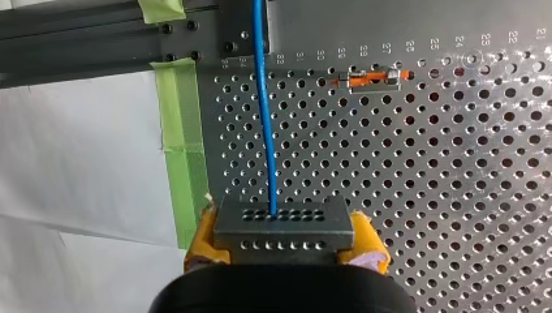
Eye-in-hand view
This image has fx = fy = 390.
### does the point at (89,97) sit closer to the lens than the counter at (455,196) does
No.

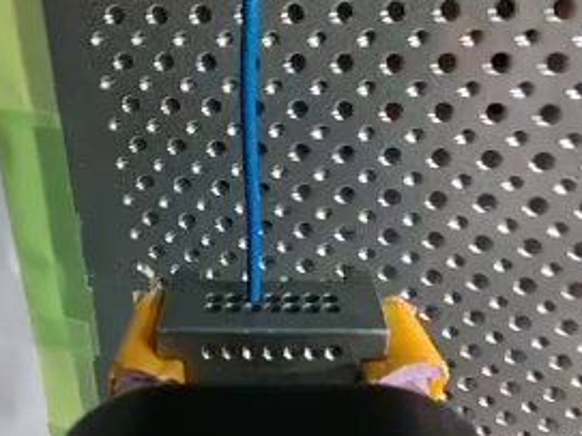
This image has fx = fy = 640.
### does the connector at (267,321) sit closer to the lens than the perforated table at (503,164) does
Yes.

